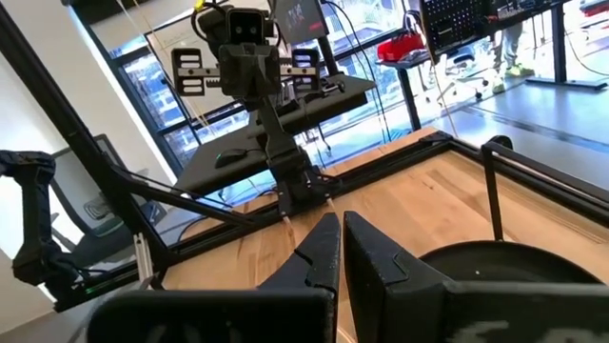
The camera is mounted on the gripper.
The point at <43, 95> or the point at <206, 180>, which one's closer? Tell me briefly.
Should be the point at <43, 95>.
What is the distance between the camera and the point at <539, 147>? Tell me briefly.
205.2 cm from the camera.
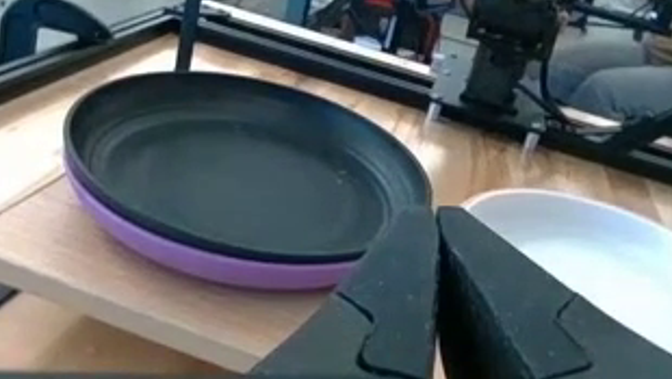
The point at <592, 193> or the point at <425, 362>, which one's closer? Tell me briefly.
Should be the point at <425, 362>.
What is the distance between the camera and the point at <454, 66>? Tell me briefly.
76.0 cm from the camera.
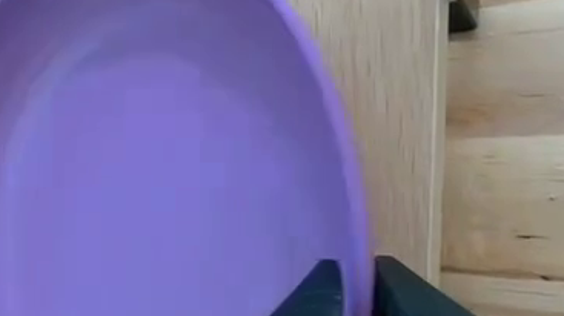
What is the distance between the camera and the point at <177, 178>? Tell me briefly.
15.1 cm from the camera.
